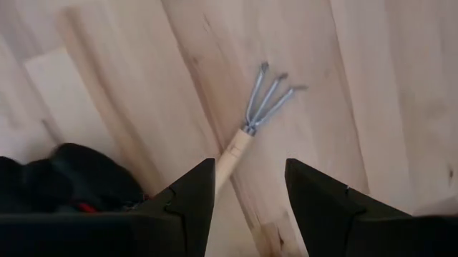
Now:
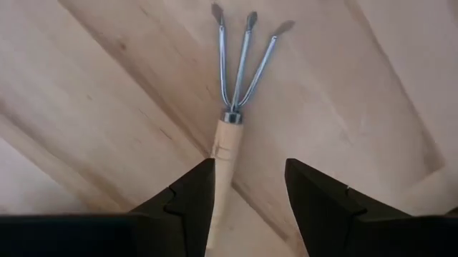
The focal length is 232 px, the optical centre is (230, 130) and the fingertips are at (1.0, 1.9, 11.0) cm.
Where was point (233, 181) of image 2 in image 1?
[232, 175]
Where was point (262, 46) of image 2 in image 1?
[283, 92]
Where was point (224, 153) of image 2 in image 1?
[236, 151]
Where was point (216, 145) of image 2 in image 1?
[232, 144]
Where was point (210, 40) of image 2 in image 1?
[251, 76]
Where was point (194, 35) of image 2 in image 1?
[243, 70]
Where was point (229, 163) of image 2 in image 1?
[236, 159]
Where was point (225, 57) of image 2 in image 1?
[257, 91]
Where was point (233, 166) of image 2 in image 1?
[237, 162]
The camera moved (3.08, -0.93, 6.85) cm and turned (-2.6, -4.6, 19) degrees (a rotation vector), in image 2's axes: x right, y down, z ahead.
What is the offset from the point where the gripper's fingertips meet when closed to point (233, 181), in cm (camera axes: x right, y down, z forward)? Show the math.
Same point in image 1: (232, 175)
Lens distortion: small
Without the rotation = (232, 175) rotated by (2.6, 4.6, -19) degrees = (263, 158)
Disparity in x = 263 - 233 = 30 px
Pixels from centre = 263 - 230 = 33 px
Depth = (focal length × move right - pixels from centre × move ahead) / disparity = (232 × 3.08 - 33 × 6.85) / 30 = (714.56 - 226.05) / 30 = 488.51 / 30 = 16.3 cm
Right of the camera = (x - centre x) × depth / focal length = (233 - 230) × 16.3 / 232 = 0.2 cm
Down from the camera = (y - centre y) × depth / focal length = (181 - 130) × 16.3 / 232 = 3.6 cm
From the fingertips = (right, down, depth) - fingertips = (0.2, 3.6, 16.3) - (1.0, 1.9, 11.0) = (-0.8, 1.7, 5.3) cm
Would the fingertips close on that exact spot? no
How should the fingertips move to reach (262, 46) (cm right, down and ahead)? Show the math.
Same point in image 1: (283, 92)
Lens distortion: small
Without the rotation = (283, 92) rotated by (2.6, 4.6, -19) degrees = (286, 62)
Disparity in x = 286 - 262 = 24 px
Pixels from centre = 286 - 230 = 56 px
Depth = (focal length × move right - pixels from centre × move ahead) / disparity = (232 × 3.08 - 56 × 6.85) / 24 = (714.56 - 383.6) / 24 = 330.96 / 24 = 13.8 cm
Right of the camera = (x - centre x) × depth / focal length = (262 - 230) × 13.8 / 232 = 1.9 cm
Down from the camera = (y - centre y) × depth / focal length = (46 - 130) × 13.8 / 232 = -5.0 cm
From the fingertips = (right, down, depth) - fingertips = (1.9, -5.0, 13.8) - (1.0, 1.9, 11.0) = (0.9, -6.9, 2.8) cm
Would the fingertips close on that exact spot? no
